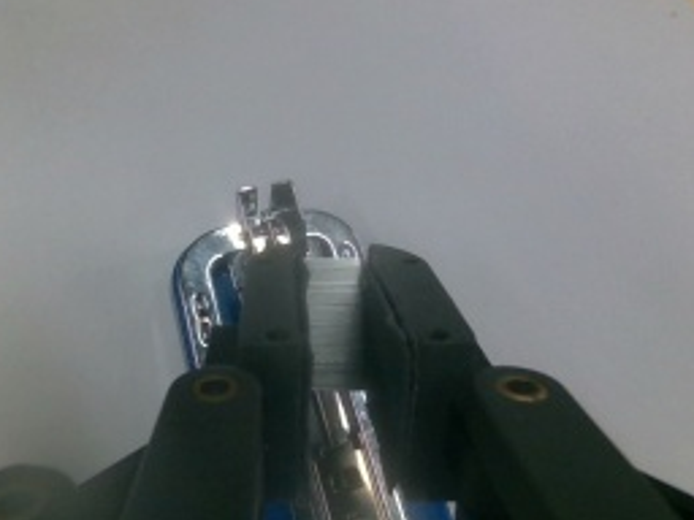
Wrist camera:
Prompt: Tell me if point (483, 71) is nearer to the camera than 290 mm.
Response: Yes.

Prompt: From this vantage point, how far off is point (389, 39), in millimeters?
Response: 229 mm.

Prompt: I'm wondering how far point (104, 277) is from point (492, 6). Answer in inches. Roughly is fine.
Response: 7 in.

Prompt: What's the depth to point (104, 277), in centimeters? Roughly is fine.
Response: 17 cm.

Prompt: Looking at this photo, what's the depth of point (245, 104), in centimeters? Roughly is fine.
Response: 21 cm.

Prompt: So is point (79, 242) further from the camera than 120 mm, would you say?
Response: Yes.

